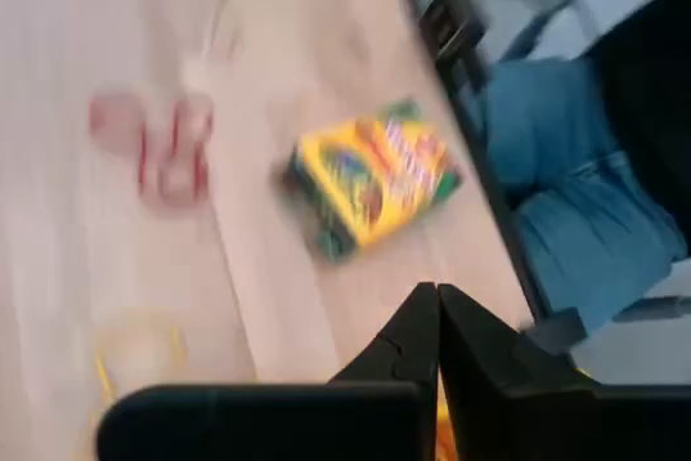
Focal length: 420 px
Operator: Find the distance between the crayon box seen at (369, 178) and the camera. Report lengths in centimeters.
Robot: 25.6
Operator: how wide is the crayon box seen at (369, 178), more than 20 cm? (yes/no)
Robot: no
